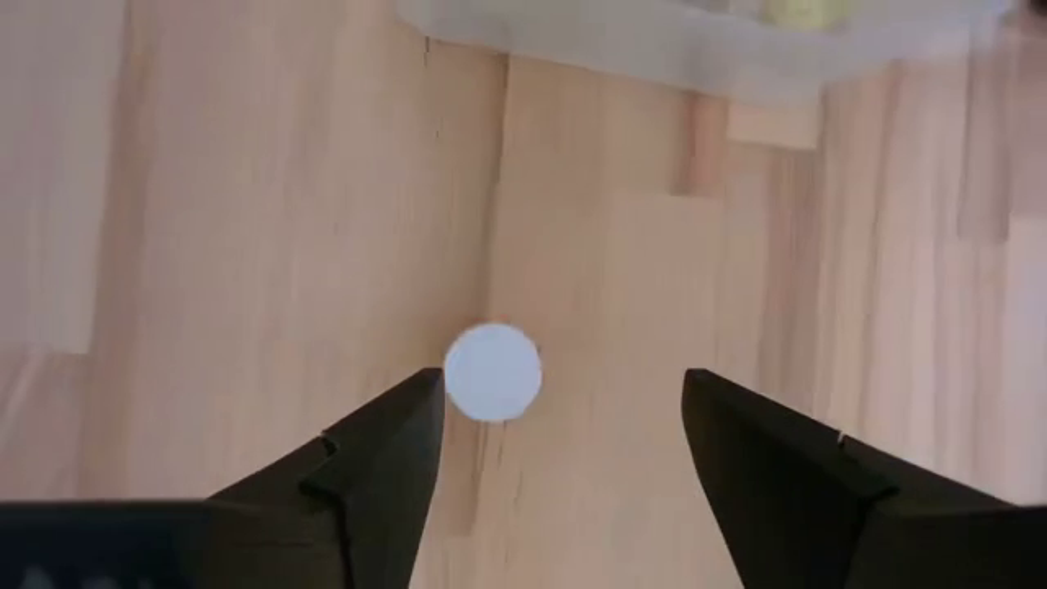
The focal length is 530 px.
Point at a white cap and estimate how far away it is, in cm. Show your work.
Position in the image: (493, 362)
Edges: (492, 324), (492, 421)
Size in the image = 421 - 324 = 97 px
Physical size ~ 2.6 cm
Distance from the camera = focal length * physical size / size in the image = 530 * 2.6 / 97 = 14.2 cm
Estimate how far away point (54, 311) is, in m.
0.183
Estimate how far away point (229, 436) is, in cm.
19.0
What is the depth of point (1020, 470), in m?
0.236
